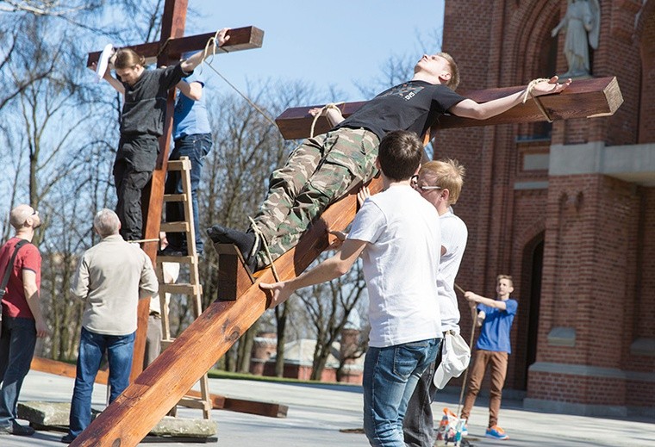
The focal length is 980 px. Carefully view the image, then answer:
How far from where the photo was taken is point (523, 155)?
22766 mm

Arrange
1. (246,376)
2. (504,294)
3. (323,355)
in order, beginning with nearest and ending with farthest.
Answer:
1. (504,294)
2. (246,376)
3. (323,355)

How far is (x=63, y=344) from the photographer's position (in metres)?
43.2

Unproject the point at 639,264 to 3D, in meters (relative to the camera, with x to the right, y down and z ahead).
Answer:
(6.69, 0.89, 21.02)

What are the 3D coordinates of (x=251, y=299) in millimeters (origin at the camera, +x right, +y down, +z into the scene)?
(-369, 367, 4734)

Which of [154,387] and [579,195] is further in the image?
[579,195]

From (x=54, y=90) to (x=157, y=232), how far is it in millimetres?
25384

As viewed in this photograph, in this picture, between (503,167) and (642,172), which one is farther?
(503,167)

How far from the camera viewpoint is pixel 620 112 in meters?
20.6

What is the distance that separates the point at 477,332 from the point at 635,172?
4.78 meters

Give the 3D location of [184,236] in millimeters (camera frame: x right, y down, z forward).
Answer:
(-1278, 115, 8719)

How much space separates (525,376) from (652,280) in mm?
3691

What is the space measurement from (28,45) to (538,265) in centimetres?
1510

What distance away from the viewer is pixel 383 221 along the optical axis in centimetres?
454

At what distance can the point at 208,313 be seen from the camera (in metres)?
4.75

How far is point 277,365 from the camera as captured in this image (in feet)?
147

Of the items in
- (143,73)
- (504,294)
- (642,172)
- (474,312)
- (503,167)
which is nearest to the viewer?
(143,73)

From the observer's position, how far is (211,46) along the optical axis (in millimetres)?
7270

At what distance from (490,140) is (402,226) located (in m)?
18.9

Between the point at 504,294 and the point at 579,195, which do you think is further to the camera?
the point at 579,195

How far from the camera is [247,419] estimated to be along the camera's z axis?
35.0ft

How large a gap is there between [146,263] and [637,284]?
1579 centimetres

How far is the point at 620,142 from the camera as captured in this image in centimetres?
2039
